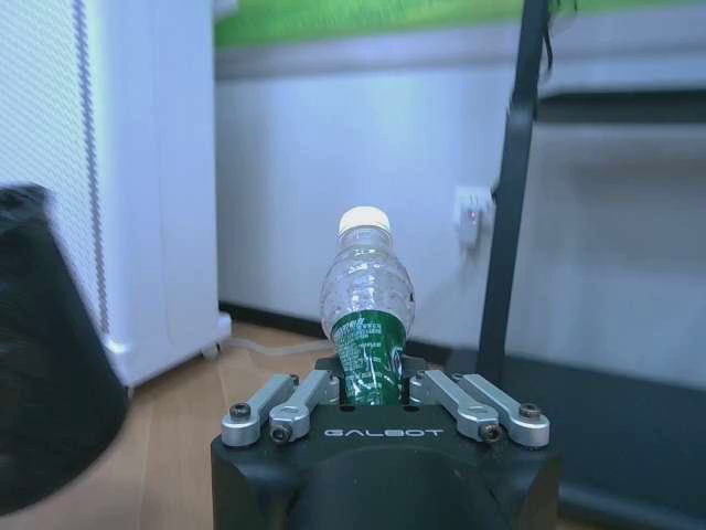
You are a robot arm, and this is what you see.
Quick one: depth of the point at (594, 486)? Around 0.557 metres
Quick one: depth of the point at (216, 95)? Around 1.196 metres
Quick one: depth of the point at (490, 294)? Around 0.684 metres
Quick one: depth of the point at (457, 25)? Around 0.911 metres
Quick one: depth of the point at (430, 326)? Around 1.063 metres
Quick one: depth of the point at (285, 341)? Around 1.179 metres
